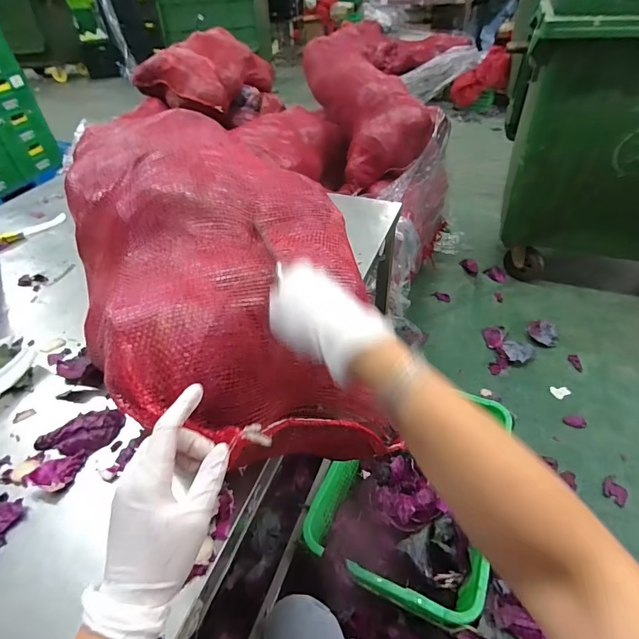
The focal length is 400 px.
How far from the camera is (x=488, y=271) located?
6.821 ft

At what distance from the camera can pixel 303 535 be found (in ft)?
3.172

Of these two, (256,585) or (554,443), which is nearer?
(256,585)

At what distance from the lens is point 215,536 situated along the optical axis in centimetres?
47.0

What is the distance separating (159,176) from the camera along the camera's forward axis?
1.499ft

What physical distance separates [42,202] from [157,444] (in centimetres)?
130.8

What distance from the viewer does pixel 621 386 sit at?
1.527 m

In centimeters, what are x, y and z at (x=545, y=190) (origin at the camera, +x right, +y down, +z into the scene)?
(93.4, -53.5, 164.0)

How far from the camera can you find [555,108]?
1.449 meters

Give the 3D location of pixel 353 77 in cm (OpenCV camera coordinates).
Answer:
(14.2, -101.5, 166.0)

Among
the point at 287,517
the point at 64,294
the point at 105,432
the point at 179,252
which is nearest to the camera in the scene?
the point at 179,252

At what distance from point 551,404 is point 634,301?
0.737 metres

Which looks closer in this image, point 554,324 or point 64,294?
point 64,294

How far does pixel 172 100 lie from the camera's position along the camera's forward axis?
5.698ft

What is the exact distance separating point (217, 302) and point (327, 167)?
56.35 inches

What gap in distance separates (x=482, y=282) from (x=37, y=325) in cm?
184.6

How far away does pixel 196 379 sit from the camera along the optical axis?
34.7 cm

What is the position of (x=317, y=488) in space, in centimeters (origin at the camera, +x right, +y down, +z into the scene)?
(-0.5, 46.1, 108.1)

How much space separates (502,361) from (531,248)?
573 mm

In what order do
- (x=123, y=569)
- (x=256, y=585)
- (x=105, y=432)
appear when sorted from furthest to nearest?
(x=256, y=585), (x=105, y=432), (x=123, y=569)

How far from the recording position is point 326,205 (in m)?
0.563

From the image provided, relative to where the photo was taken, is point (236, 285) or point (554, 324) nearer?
point (236, 285)

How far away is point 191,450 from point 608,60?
1658mm
